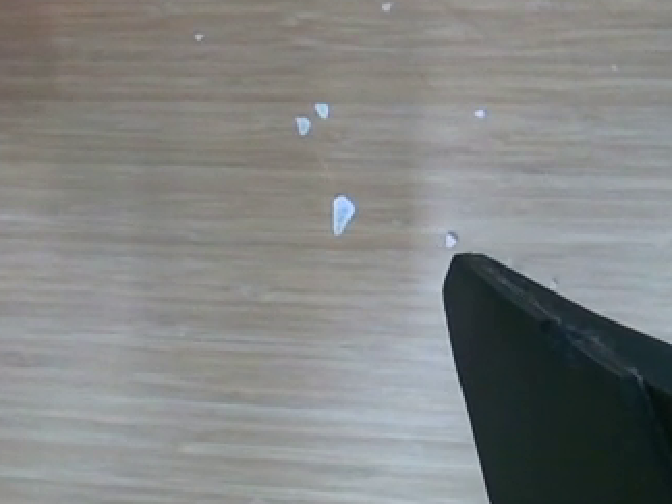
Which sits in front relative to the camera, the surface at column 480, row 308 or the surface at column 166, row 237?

the surface at column 480, row 308

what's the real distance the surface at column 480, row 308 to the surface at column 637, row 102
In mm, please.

241mm

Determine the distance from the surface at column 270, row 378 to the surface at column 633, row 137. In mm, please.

180mm

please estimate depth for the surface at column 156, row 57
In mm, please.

344mm

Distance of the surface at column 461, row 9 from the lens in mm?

343mm

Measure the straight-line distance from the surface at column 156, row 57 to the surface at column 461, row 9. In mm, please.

132mm

